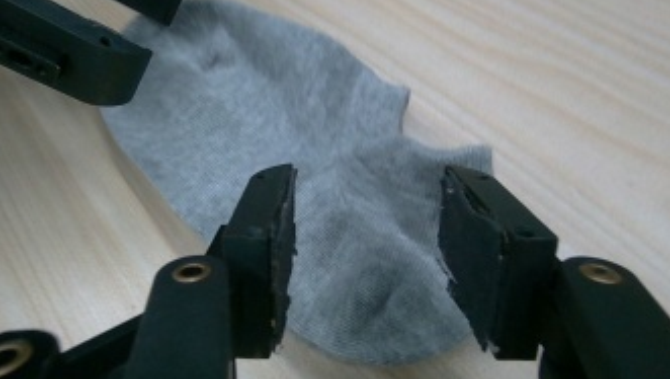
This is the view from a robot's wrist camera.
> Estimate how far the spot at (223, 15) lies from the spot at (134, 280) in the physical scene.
Estimated: 10.6 cm.
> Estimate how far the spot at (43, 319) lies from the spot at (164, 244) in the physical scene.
Estimated: 4.4 cm.
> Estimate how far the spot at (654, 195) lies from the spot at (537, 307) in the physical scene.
Estimated: 10.0 cm.
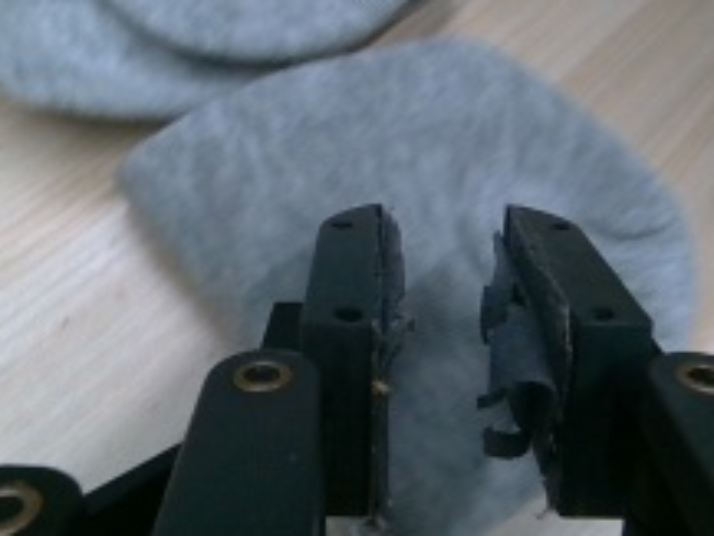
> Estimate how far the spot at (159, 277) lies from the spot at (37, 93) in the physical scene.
Estimated: 3.6 cm.
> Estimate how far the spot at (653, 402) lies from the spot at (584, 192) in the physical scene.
Estimated: 5.4 cm.
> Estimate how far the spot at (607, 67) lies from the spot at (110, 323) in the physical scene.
Estimated: 11.7 cm.
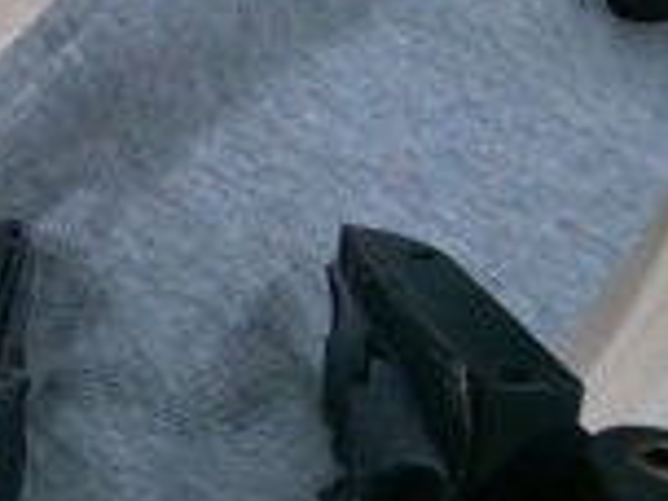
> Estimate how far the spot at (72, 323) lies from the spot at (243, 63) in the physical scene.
Estimated: 4.2 cm.
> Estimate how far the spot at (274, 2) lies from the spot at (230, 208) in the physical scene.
Estimated: 3.2 cm.
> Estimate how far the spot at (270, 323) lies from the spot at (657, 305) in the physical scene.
Estimated: 6.2 cm.
